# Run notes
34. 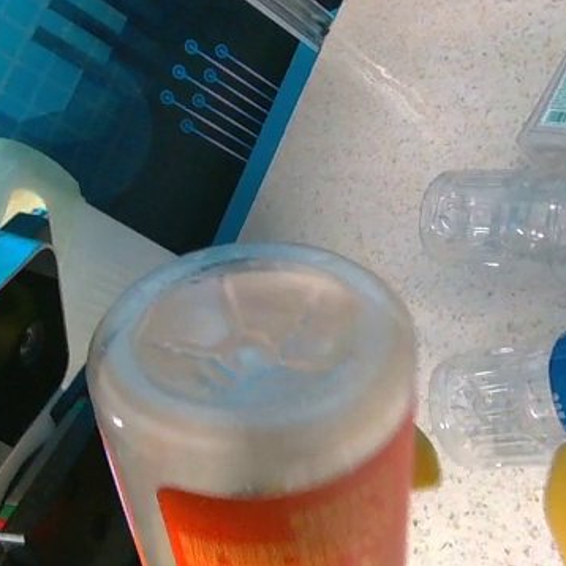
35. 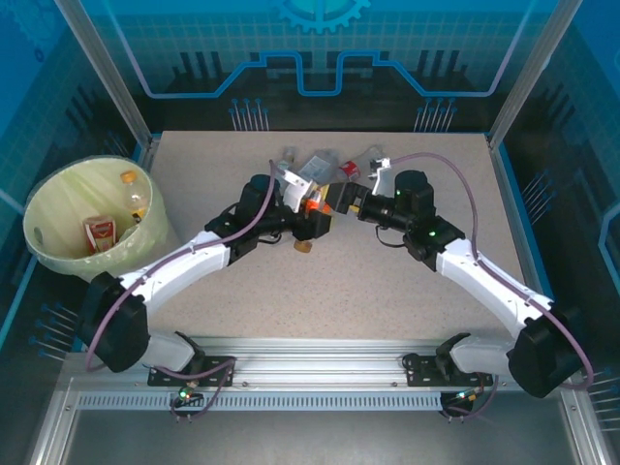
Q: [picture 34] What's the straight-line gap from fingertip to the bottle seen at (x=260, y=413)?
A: 0.011 metres
